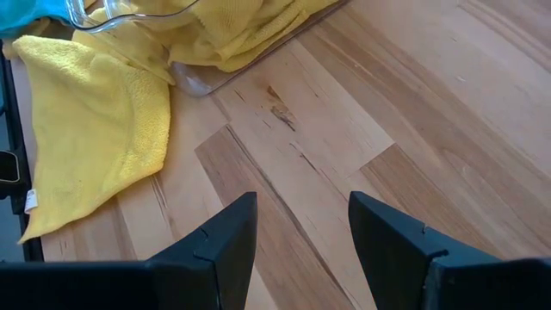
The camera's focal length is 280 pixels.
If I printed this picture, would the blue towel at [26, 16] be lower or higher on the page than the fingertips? Higher.
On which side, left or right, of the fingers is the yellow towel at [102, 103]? Left.
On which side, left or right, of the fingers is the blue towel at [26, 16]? Left.
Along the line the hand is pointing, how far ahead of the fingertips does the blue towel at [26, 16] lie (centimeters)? 28.5 centimeters.
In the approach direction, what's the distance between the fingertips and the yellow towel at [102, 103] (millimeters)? 172 millimeters.
